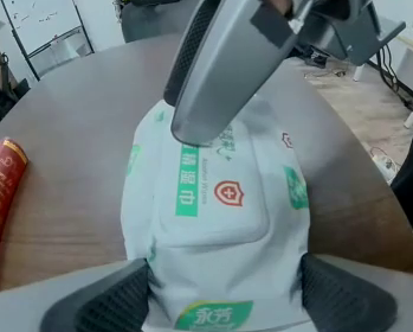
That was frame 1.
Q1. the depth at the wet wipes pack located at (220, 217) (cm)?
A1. around 9.6 cm

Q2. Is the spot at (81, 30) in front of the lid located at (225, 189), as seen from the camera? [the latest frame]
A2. no

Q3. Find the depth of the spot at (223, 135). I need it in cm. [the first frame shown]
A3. around 13.1 cm

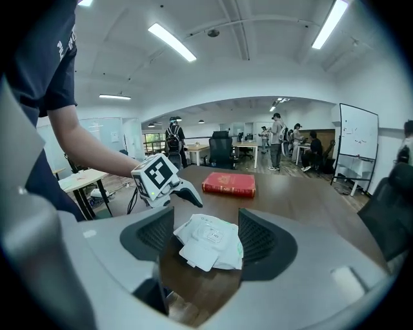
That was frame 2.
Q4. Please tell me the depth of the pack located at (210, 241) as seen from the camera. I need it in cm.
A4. around 21.7 cm

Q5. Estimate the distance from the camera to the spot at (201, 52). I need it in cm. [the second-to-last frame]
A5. around 7.5 cm

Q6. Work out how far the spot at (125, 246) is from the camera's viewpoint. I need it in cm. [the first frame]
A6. around 12.9 cm

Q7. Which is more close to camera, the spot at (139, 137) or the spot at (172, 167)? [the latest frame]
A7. the spot at (172, 167)

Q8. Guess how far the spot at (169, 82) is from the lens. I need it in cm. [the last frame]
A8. around 318.9 cm

